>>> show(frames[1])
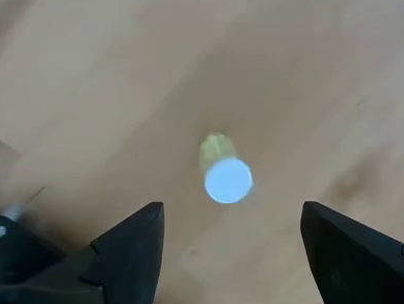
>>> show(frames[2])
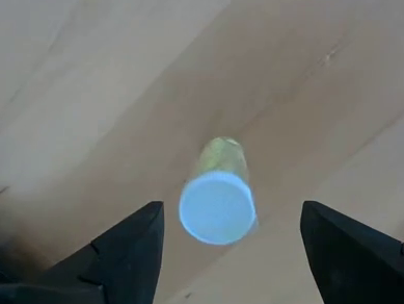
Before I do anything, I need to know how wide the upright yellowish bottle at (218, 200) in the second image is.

Around 0.024 meters, I'd say.

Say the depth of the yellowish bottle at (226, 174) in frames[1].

0.192 meters or so.

